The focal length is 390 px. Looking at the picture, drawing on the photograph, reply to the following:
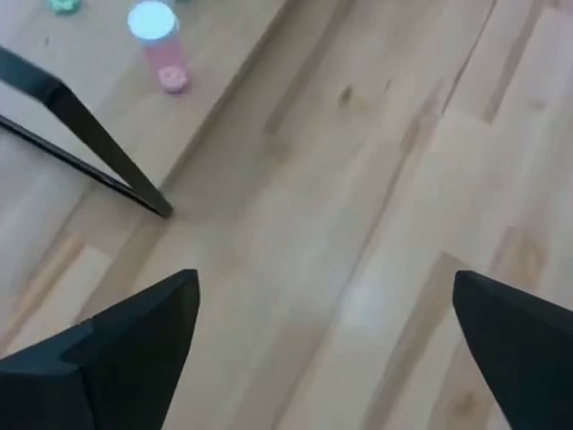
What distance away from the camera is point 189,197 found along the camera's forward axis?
0.312m

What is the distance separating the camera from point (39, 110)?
270 mm

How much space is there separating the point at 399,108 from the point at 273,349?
0.761 feet

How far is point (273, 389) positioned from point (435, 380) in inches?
4.87

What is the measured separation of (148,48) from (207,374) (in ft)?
0.733

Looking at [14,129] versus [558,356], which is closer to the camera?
[558,356]

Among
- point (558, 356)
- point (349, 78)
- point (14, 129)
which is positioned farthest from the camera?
point (349, 78)

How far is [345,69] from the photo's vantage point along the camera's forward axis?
1.149 ft

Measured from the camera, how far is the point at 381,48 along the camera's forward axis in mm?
358

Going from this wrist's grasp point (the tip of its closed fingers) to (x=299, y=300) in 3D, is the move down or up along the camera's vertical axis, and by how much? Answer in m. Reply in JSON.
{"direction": "down", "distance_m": 0.046}

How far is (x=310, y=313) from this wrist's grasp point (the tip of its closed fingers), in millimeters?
197

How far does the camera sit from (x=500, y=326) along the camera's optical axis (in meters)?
0.085

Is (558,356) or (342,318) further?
(342,318)

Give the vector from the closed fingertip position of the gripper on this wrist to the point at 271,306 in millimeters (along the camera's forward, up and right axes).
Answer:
(188, -50, -23)

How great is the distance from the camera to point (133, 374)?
7.2cm

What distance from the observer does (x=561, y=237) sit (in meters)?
0.326

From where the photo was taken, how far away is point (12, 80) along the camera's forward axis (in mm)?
127

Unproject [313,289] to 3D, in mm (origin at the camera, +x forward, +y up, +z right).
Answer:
(302, -58, 21)

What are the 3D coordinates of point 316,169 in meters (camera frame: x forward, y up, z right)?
(0.326, 0.038, 0.026)

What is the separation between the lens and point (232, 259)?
30.4 cm

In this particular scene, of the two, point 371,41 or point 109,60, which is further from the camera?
point 371,41

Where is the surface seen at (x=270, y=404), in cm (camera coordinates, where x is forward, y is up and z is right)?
(28.1, -13.9, -1.2)

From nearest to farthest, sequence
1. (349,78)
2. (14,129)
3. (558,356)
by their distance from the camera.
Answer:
(558,356), (14,129), (349,78)

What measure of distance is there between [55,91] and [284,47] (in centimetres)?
25.8

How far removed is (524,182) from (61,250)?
38.7cm

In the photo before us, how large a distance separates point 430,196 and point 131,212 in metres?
0.245

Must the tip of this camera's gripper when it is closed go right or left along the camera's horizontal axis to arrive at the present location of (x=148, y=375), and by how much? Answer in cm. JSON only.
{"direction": "left", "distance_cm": 4.0}
